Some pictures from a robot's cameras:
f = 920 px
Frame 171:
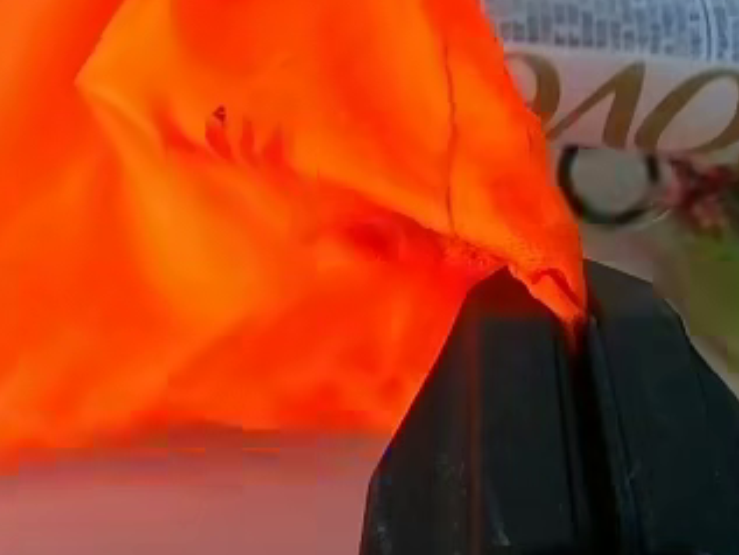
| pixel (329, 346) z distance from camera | 0.13 m |
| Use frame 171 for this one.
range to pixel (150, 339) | 0.14 m |
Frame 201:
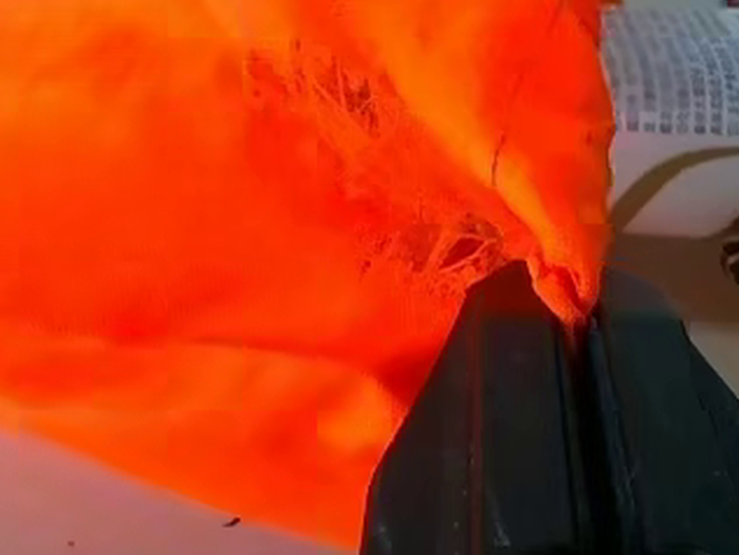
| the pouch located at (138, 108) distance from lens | 0.12 m |
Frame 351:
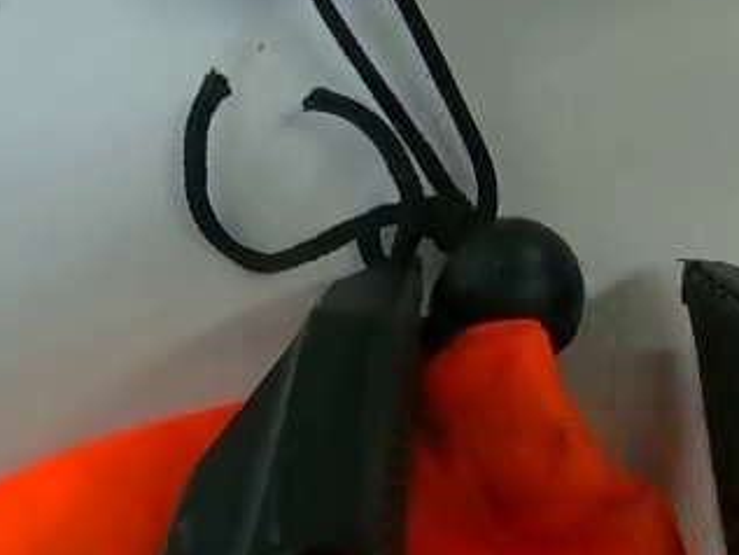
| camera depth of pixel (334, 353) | 0.08 m |
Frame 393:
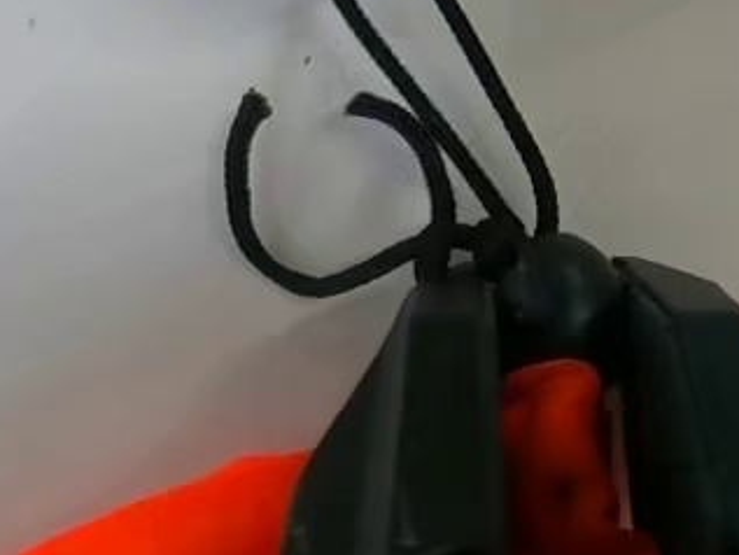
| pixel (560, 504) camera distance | 0.08 m |
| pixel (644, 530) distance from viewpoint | 0.07 m |
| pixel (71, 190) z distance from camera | 0.11 m |
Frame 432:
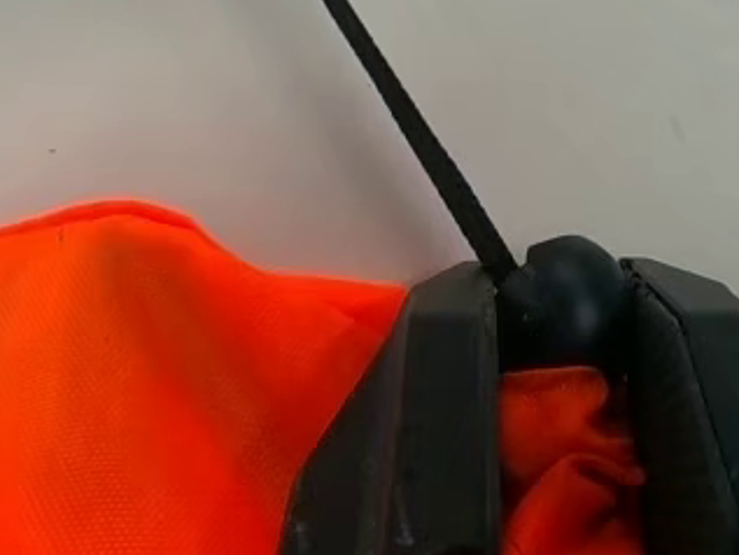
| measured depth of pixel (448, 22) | 0.11 m |
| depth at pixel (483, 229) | 0.10 m |
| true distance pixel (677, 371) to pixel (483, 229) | 0.03 m |
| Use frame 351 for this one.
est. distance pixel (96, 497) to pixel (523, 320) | 0.05 m |
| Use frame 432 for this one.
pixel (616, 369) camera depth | 0.09 m |
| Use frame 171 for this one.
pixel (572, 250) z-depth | 0.08 m |
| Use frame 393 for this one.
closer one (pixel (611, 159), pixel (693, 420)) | pixel (693, 420) |
